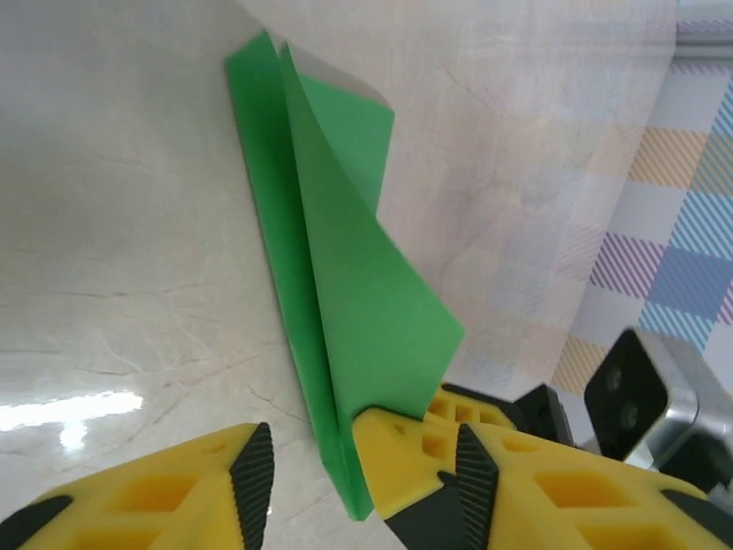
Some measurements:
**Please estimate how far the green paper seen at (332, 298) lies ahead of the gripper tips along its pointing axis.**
6.4 cm.

